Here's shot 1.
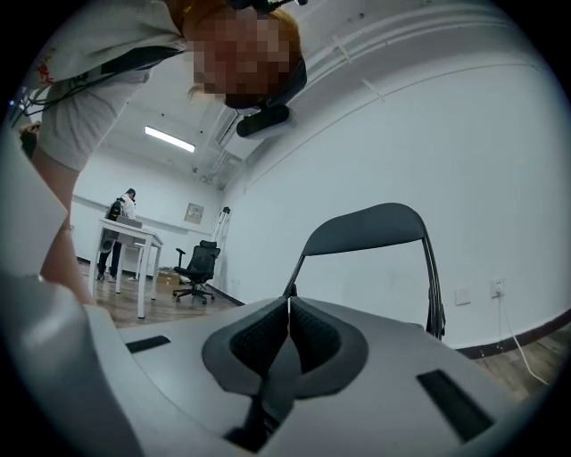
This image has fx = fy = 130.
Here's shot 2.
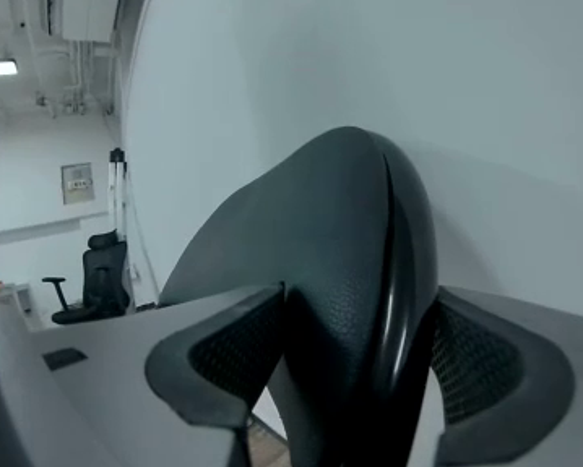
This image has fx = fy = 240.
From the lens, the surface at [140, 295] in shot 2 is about 324 cm away.
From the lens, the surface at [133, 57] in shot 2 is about 133 cm away.
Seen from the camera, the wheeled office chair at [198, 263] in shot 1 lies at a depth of 203 cm.
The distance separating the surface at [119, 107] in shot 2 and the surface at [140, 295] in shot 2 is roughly 246 cm.
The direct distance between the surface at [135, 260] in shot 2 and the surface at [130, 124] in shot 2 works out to 187 cm.
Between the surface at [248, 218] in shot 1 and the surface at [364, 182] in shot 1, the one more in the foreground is the surface at [364, 182] in shot 1.
